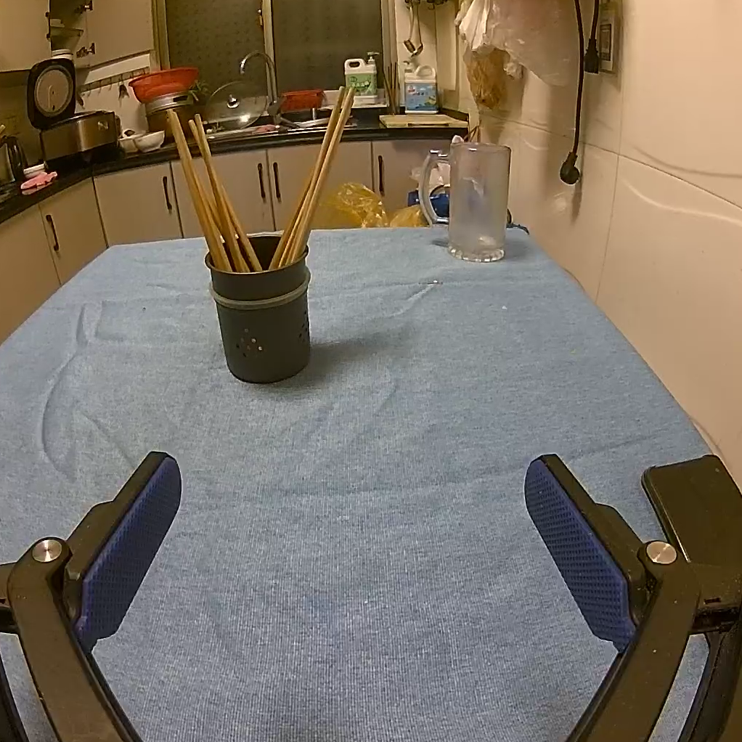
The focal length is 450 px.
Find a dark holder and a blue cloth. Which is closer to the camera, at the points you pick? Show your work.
Dark holder: at (261, 309), depth ~ 32.3 cm
Blue cloth: at (354, 591), depth ~ 20.2 cm
Comparison: 20.2 < 32.3
Closer to the camera: blue cloth
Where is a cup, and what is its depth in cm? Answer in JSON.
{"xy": [479, 168], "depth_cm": 50.7}
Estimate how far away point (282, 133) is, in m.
1.43
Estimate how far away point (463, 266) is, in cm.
55.4
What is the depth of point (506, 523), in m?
0.23
